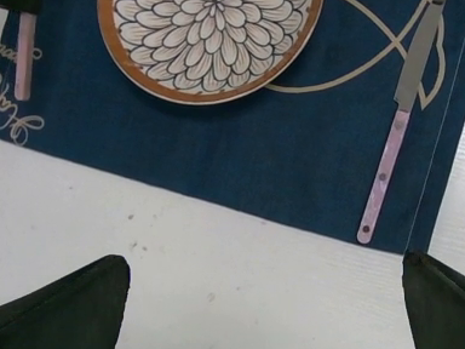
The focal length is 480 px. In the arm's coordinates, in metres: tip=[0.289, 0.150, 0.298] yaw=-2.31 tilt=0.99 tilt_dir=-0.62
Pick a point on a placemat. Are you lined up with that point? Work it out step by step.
Placemat: pixel (287, 154)
Spot straight below the gripper: (334, 255)
Gap right in the picture ~ -0.038 m
Gap up in the picture ~ 0.090 m
Picture right, in the arm's axes = (cos(yaw), sin(yaw)) = (cos(-2.31), sin(-2.31)) = (-0.674, -0.739)
Picture up, in the arm's axes = (-sin(yaw), cos(yaw)) = (0.739, -0.674)
Move = gap right * picture right + gap up * picture up = -0.038 * (-0.674, -0.739) + 0.090 * (0.739, -0.674) = (0.092, -0.033) m
Target = tip + move = (0.289, 0.150) + (0.092, -0.033) = (0.381, 0.117) m
Distance to move = sqrt(0.092**2 + (-0.033)**2) = 0.098 m
Lined up (within 0.02 m)? 0.098 >= 0.02, so no
